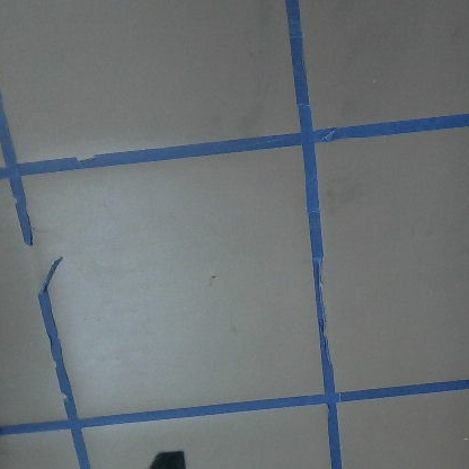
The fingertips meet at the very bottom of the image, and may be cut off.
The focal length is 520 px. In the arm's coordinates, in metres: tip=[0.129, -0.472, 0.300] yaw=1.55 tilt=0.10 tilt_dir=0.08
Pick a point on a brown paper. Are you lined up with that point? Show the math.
Brown paper: pixel (312, 283)
Spot straight below the gripper: (313, 263)
Gap right in the picture ≈ -0.001 m
Gap up in the picture ≈ -0.018 m
Picture right, in the arm's axes = (cos(yaw), sin(yaw)) = (cos(1.55), sin(1.55)) = (0.021, 1.000)
Picture up, in the arm's axes = (-sin(yaw), cos(yaw)) = (-1.000, 0.021)
Move = gap right × picture right + gap up × picture up = -0.001 × (0.021, 1.000) + (-0.018) × (-1.000, 0.021) = (0.018, -0.001) m
Target = tip + move = (0.129, -0.472) + (0.018, -0.001) = (0.147, -0.473) m
Distance to move = √(0.018² + (-0.001)²) = 0.018 m
Lined up (within 0.02 m)? 0.018 < 0.02, so yes
